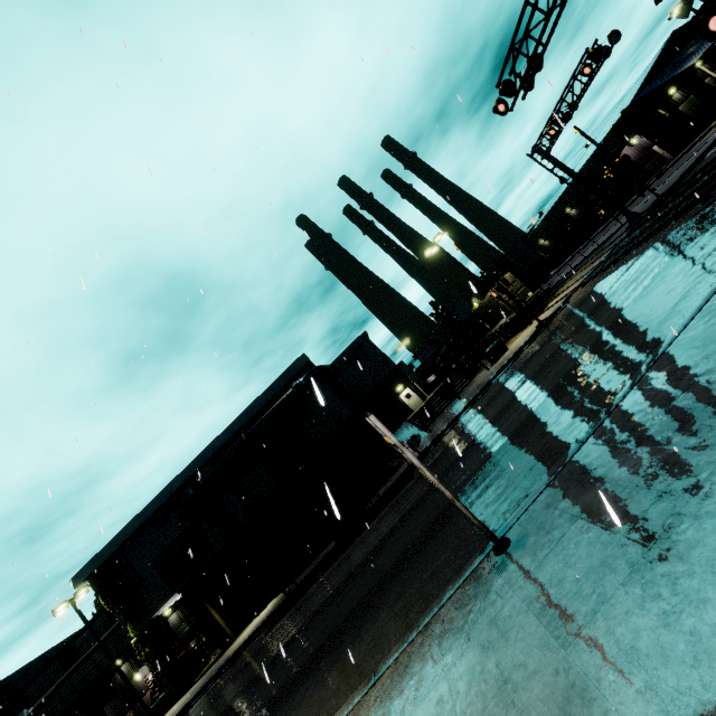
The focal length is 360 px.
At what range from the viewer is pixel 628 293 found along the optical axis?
12383 mm

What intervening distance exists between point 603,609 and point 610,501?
1.44 metres

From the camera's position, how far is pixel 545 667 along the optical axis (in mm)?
3262

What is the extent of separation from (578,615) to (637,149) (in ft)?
200

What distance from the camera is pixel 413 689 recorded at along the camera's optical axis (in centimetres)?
455

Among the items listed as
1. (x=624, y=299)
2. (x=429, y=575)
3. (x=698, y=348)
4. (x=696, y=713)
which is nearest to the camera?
(x=696, y=713)

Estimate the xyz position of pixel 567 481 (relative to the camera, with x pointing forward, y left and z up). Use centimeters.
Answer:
(544, -319, -188)

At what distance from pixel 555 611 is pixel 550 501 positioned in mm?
1970

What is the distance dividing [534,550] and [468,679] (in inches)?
67.3

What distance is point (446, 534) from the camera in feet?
28.2

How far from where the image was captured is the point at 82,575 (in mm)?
24219

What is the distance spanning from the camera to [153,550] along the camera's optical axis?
25.4m

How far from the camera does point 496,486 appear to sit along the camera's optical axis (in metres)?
8.45

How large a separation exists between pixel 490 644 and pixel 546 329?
20294 millimetres

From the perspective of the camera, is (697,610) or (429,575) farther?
(429,575)

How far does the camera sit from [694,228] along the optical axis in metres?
12.0

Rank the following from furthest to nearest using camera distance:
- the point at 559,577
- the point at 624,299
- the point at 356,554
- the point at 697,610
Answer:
the point at 356,554
the point at 624,299
the point at 559,577
the point at 697,610

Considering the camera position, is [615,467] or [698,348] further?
[698,348]

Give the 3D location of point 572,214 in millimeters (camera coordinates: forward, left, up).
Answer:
(57531, -34429, 23102)

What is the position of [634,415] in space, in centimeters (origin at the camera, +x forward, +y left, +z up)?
(536, -414, -86)

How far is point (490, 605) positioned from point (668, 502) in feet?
8.06

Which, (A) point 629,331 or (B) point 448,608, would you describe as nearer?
(B) point 448,608

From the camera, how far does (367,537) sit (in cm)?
1609
